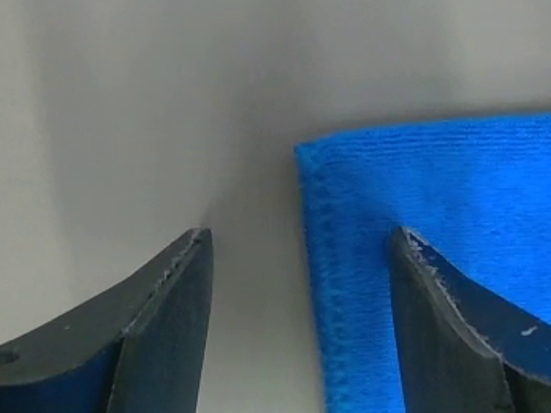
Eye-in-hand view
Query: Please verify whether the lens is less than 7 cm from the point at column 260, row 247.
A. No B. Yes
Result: A
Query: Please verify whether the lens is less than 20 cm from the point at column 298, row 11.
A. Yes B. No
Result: A
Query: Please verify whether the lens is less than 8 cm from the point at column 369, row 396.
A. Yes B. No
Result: B
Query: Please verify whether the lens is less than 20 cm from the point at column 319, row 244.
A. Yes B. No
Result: A
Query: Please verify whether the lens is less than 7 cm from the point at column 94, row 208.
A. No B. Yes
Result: A
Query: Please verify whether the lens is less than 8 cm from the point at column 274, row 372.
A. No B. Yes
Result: A
